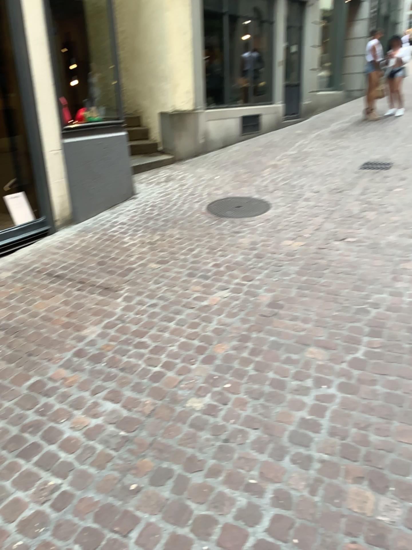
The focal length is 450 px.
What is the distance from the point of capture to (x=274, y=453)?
1.92 m

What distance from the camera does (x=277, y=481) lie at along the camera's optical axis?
5.89 ft

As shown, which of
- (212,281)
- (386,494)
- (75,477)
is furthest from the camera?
(212,281)

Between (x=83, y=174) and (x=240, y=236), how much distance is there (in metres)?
1.87

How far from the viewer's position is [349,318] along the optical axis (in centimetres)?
283

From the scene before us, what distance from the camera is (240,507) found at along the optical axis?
1.71m

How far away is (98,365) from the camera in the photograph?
8.50ft

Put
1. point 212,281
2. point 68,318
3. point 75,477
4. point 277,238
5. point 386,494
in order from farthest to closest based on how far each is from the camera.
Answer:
point 277,238
point 212,281
point 68,318
point 75,477
point 386,494

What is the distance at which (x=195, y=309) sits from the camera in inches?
122

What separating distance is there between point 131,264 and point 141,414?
5.96ft

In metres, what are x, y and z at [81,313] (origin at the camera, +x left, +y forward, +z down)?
(0.85, 3.13, 0.31)

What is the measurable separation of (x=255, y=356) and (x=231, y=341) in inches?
8.2

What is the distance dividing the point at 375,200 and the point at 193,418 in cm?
364

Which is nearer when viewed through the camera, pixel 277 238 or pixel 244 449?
pixel 244 449

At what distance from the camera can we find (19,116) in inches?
170

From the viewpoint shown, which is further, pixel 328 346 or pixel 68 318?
pixel 68 318

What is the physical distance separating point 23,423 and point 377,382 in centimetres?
176

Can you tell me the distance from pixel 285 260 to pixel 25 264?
2.24 meters

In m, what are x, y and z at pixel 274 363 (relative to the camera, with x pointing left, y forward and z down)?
(-0.38, 2.49, 0.52)

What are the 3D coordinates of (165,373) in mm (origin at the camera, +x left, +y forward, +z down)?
(219, 2494, 575)

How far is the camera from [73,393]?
2.38m

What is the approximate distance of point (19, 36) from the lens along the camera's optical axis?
4125 millimetres

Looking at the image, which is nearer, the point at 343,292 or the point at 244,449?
the point at 244,449
